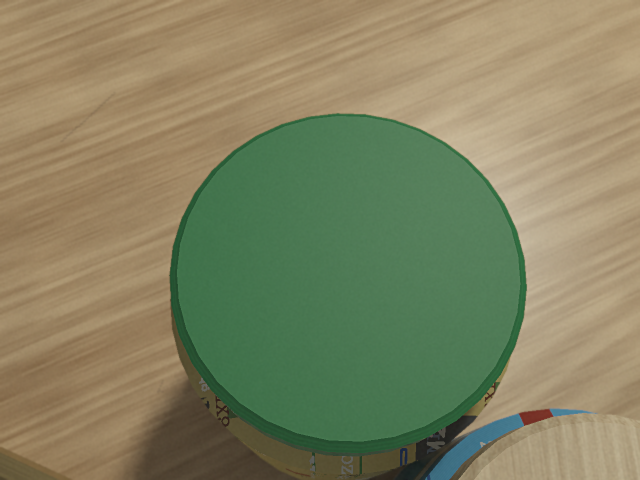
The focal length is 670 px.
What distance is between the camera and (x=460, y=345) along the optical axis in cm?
13.6

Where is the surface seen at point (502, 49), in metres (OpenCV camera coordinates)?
(0.083, -0.086, 0.304)

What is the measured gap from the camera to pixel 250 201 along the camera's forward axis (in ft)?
0.483

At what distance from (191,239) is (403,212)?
4.6 cm

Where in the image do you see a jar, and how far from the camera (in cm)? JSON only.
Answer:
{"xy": [346, 294], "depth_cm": 14.0}

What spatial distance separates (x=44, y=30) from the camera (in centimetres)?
30.5

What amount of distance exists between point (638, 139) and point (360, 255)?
0.199 metres

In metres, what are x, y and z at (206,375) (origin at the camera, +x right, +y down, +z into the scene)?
(-0.023, 0.027, 0.134)

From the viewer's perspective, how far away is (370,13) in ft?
1.018

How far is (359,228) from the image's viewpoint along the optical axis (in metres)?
0.145

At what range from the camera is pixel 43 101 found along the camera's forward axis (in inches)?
11.46

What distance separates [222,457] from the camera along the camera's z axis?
23.9cm

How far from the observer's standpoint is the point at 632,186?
11.00 inches

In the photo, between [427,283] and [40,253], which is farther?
[40,253]

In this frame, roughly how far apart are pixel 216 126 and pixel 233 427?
16.8cm

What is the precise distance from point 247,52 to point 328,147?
0.166 m

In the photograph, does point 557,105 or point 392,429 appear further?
point 557,105

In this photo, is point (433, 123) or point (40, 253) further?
point (433, 123)
